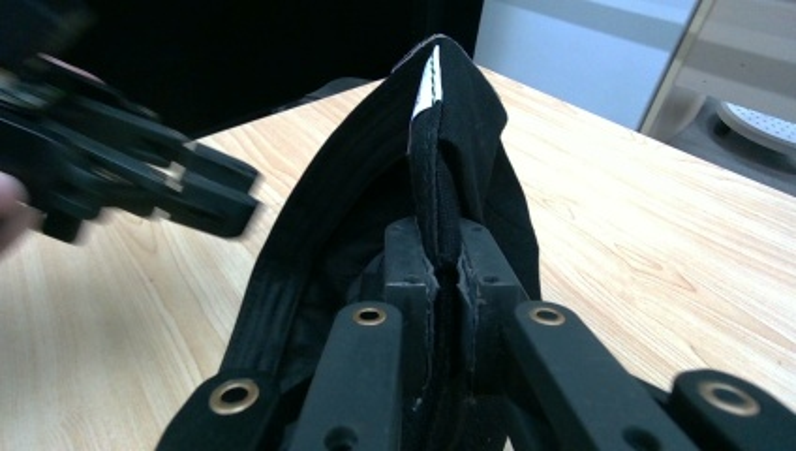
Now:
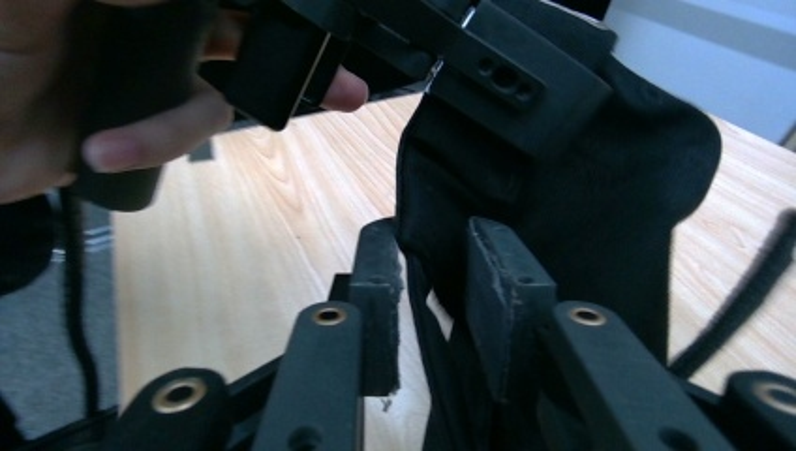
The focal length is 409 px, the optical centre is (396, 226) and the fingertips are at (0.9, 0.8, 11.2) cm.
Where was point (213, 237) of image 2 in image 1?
[55, 296]
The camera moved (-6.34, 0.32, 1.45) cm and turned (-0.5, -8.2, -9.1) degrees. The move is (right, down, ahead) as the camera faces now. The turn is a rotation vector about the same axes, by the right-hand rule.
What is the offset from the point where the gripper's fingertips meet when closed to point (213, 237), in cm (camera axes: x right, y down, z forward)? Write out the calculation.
Match in image 1: (55, 296)
Lens distortion: small
Corrected for the turn = (55, 296) rotated by (0.5, 8.2, 9.1) degrees = (139, 241)
Parallax in x = 139 - 213 = -74 px
Pixels from centre = 139 - 396 = -257 px
Depth = (focal length · move right - pixels from centre · move ahead) / parallax = (409 · (-6.34) - (-257) · 1.45) / (-74) = (-2593.06 - (-372.65)) / (-74) = -2220.41 / (-74) = 30.0 cm
Right of the camera = (x - centre x) · depth / focal length = (213 - 396) · 30.0 / 409 = -13.4 cm
Down from the camera = (y - centre y) · depth / focal length = (237 - 226) · 30.0 / 409 = 0.8 cm
Offset = (right, down, depth) - fingertips = (-13.4, 0.8, 30.0) - (0.9, 0.8, 11.2) = (-14.3, 0.0, 18.8) cm
If I closed now, would that point be between the fingertips? no
